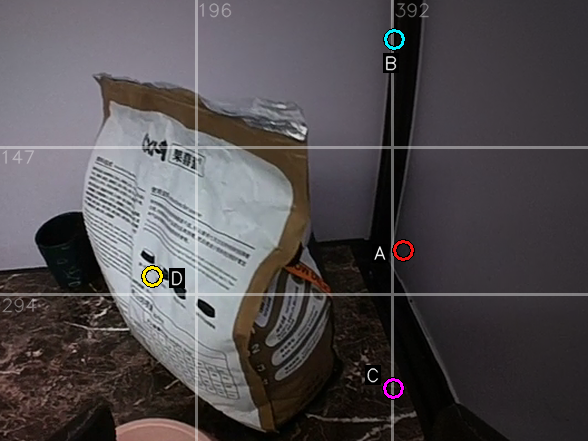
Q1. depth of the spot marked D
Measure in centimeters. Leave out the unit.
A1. 28.1

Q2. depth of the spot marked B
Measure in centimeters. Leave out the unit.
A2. 45.5

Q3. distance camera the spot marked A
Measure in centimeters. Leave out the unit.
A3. 56.8

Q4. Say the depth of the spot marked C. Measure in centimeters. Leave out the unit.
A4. 37.9

